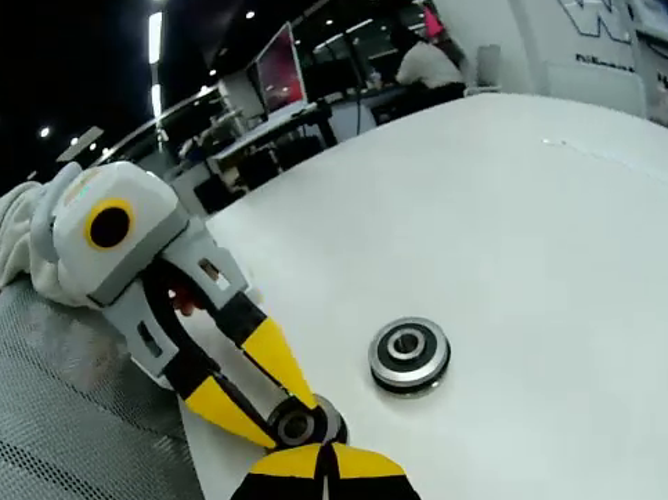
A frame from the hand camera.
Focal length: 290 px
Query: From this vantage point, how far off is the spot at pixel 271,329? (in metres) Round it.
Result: 0.13 metres, roughly.
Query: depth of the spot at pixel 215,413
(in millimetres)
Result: The spot at pixel 215,413 sits about 112 millimetres away.
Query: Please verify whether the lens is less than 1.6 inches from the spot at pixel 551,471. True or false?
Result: False
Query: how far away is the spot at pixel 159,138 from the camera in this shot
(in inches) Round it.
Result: That's 144 inches.
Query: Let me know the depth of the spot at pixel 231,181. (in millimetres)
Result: 3295 millimetres or so.
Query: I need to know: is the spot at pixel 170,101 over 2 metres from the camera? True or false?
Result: True
